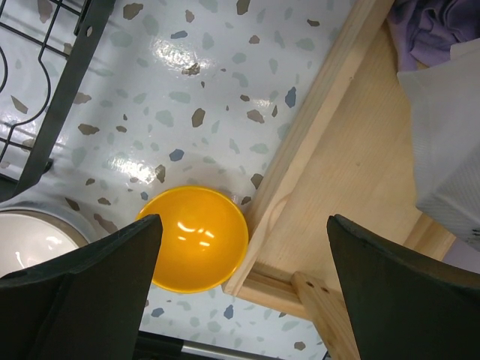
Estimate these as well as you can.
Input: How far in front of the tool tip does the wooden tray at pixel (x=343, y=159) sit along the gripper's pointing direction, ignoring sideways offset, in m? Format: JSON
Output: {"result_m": 0.163}
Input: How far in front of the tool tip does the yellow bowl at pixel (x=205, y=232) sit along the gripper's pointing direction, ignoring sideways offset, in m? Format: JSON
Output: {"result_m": 0.080}
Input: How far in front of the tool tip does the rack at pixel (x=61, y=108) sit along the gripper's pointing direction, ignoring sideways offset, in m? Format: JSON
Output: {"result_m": 0.121}
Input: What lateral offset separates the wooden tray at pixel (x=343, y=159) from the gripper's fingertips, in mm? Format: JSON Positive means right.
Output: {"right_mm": 116}
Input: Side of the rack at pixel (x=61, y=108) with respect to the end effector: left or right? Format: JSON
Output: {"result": "left"}
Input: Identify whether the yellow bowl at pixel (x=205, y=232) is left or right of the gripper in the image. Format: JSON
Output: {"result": "left"}
